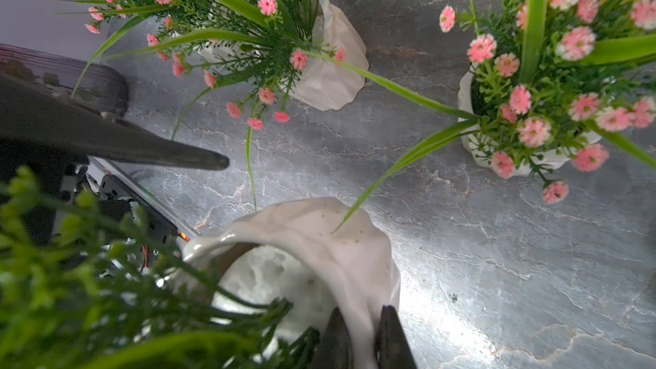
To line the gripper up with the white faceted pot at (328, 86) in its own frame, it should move 3.1 centimeters to the left and 3.6 centimeters up.
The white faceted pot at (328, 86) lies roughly 21.0 centimeters from the fingertips.
